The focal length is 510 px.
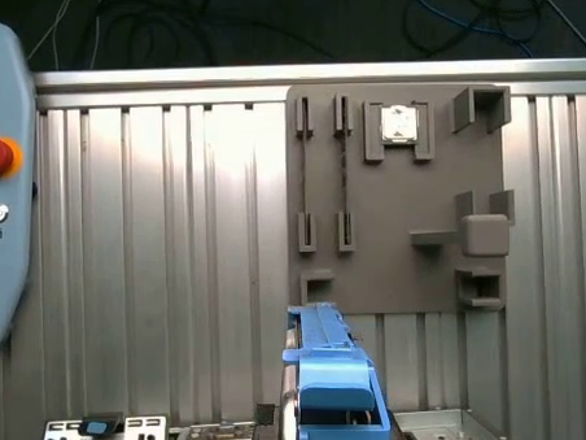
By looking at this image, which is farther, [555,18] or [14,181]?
[555,18]

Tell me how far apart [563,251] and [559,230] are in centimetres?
2.0

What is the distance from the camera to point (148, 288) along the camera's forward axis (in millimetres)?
482

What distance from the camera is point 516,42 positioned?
1326 mm

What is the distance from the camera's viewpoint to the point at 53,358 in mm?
475

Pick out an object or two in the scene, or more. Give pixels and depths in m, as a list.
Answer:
- disk (332,395): 0.113 m
- loose bracket (103,439): 0.350 m

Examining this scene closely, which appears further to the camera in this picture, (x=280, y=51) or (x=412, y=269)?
(x=280, y=51)

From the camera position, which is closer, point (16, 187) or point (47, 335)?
point (16, 187)

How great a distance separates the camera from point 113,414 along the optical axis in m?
0.354

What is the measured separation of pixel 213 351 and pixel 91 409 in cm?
12.8

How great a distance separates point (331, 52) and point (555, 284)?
3.158 feet

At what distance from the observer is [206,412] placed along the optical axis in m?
0.478

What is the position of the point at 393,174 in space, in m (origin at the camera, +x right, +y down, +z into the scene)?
(0.095, -0.043, 0.488)

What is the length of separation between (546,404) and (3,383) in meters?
0.518

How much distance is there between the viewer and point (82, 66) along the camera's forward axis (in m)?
1.289

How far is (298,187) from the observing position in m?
0.488

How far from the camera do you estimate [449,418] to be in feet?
1.562

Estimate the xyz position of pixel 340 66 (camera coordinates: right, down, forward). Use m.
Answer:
(0.045, -0.147, 0.496)
